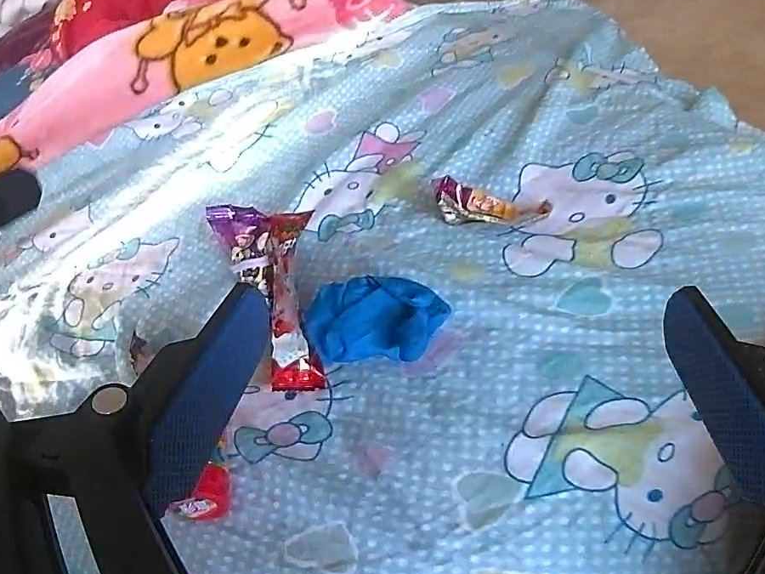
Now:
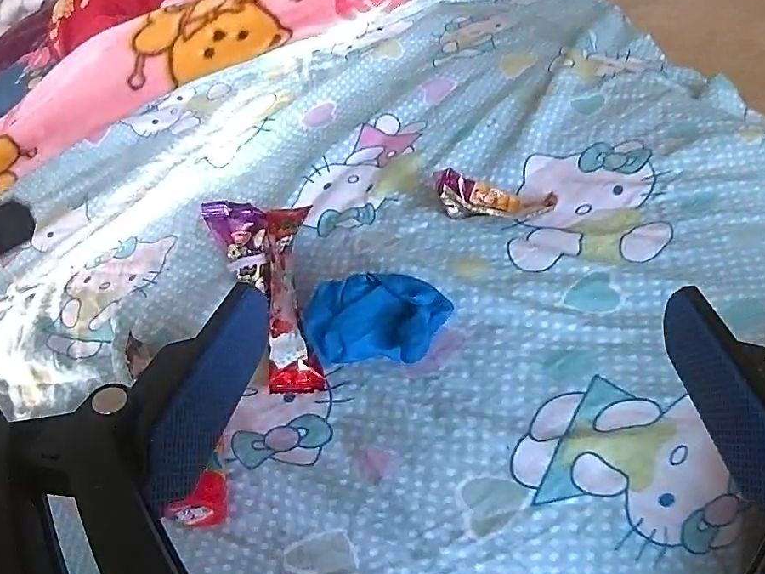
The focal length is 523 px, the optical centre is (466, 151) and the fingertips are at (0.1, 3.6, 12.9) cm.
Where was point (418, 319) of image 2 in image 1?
[416, 320]
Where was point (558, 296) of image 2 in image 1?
[551, 300]
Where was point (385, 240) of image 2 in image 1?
[384, 244]
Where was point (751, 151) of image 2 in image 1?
[741, 162]
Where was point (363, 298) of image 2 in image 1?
[363, 299]
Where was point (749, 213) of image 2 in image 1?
[737, 221]
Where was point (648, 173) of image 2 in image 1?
[639, 183]
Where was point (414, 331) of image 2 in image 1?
[413, 332]
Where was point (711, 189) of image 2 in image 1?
[700, 198]
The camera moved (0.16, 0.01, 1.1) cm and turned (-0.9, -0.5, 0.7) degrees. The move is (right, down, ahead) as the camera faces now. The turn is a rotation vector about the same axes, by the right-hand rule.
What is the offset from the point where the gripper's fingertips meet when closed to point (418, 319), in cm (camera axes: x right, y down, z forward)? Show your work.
Same point in image 1: (416, 320)
Lens distortion: small
Corrected for the turn = (416, 320) rotated by (0.9, 0.5, -0.7) degrees = (423, 311)
Shift in y = 311 - 319 = -8 px, too small to triangulate
Estimated depth: about 23.8 cm
Right of the camera: about -2.3 cm
Down from the camera: about 8.0 cm
From the fingertips = (right, down, depth) - fingertips = (-2.3, 8.0, 23.8) - (0.1, 3.6, 12.9) = (-2.4, 4.4, 10.9) cm
Would closing now pinch that exact spot? no
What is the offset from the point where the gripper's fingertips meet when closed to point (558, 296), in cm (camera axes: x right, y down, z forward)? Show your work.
Same point in image 1: (551, 300)
Lens distortion: small
Corrected for the turn = (551, 300) rotated by (0.9, 0.5, -0.7) degrees = (557, 290)
Shift in y = 290 - 296 = -6 px, too small to triangulate
Estimated depth: about 26.5 cm
Right of the camera: about 4.8 cm
Down from the camera: about 7.6 cm
From the fingertips = (right, down, depth) - fingertips = (4.8, 7.6, 26.5) - (0.1, 3.6, 12.9) = (4.7, 4.0, 13.6) cm
Would closing now pinch that exact spot? no
